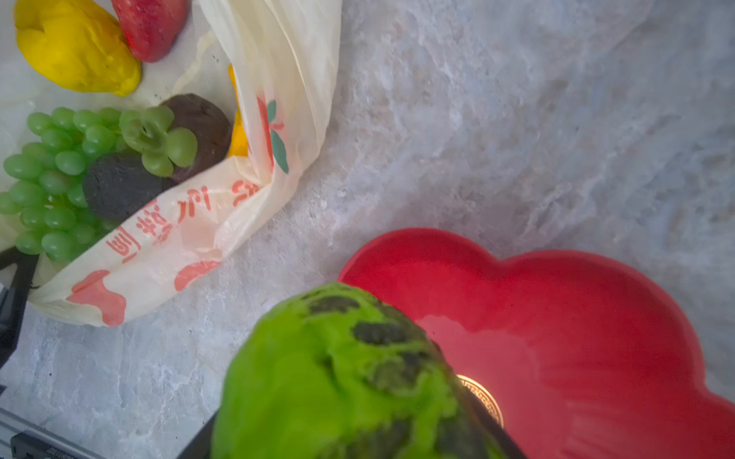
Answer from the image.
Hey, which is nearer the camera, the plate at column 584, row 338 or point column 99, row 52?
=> Going with the plate at column 584, row 338.
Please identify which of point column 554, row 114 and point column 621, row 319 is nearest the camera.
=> Point column 621, row 319 is the nearer one.
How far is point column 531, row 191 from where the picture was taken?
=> 175 mm.
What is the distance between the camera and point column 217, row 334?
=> Approximately 251 mm.
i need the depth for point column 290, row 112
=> Looks like 160 mm.
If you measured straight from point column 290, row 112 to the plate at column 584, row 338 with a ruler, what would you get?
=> The distance is about 194 mm.
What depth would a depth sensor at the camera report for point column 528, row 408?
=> Somewhere near 186 mm.
